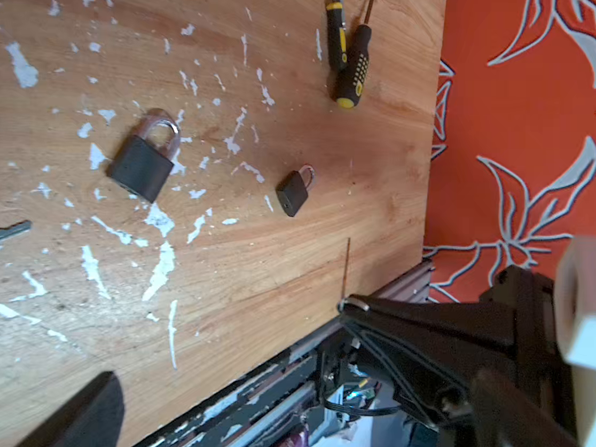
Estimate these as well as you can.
**Question:** If a tool sits on the right side of the black-and-yellow screwdriver seen at (352, 78) in the camera's view and pushes it sideways, will the black-and-yellow screwdriver seen at (352, 78) move away from the gripper?
**Answer:** no

**Question:** Is a left pan the correct fix for the padlock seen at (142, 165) being off-centre?
**Answer:** yes

**Question:** Panning which way, left or right, would be a mistake if you want the padlock centred in the shot?
**Answer:** right

